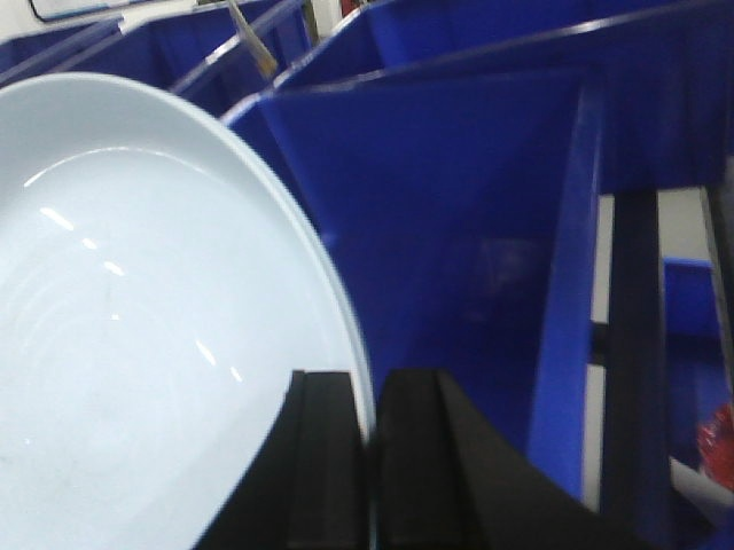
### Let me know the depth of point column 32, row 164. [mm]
It's 173 mm away.

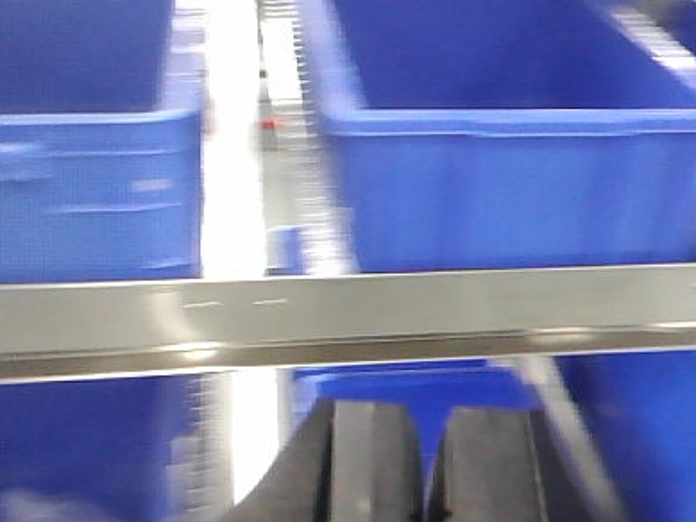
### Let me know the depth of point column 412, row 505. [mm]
It's 97 mm away.

